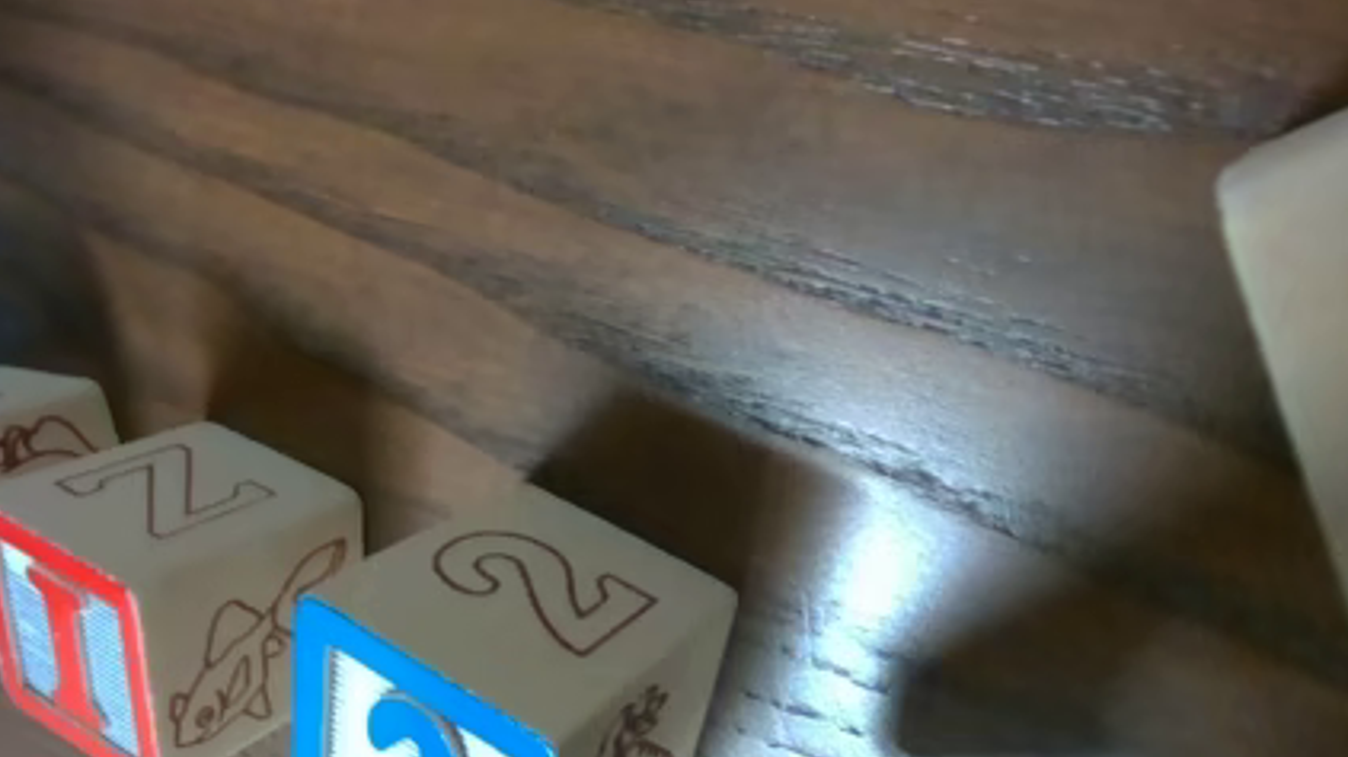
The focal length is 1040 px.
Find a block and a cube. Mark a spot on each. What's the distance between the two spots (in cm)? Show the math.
Block: pixel (154, 550), depth ~ 11.1 cm
Cube: pixel (515, 643), depth ~ 9.1 cm
Gap across the image ~ 4.5 cm
Depth gap = 11.1 - 9.1 = 2.0 cm
Straight-line distance = sqrt(gap across the image**2 + depth gap**2) = sqrt(4.5**2 + 2.0**2) = 4.9 cm
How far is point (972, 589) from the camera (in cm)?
9.4
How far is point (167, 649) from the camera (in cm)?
11.0
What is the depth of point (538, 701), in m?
0.09
